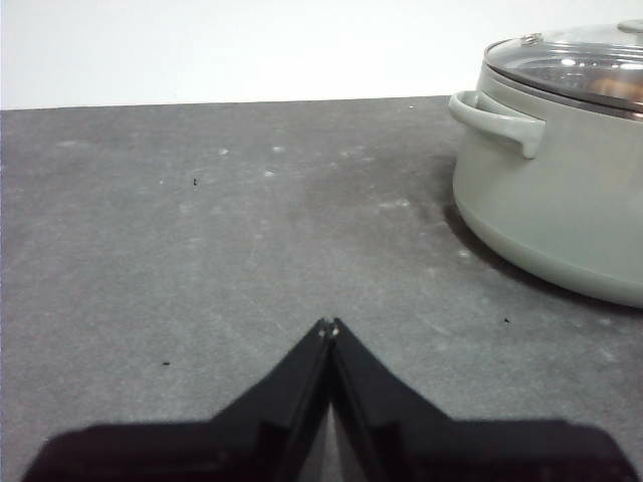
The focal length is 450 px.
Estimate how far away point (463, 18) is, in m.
0.713
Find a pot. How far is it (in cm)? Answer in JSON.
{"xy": [548, 178], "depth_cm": 28.7}
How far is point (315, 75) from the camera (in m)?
0.718
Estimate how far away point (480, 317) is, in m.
0.307
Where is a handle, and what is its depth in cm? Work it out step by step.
Position in the image: (494, 119)
Endpoints: (450, 100), (539, 141)
Size in pixels = √((539 - 450)² + (141 - 100)²) = 98 px
True size ≈ 6.2 cm
Depth = focal length × true size / size in pixels = 450 × 6.2 / 98 = 28.5 cm
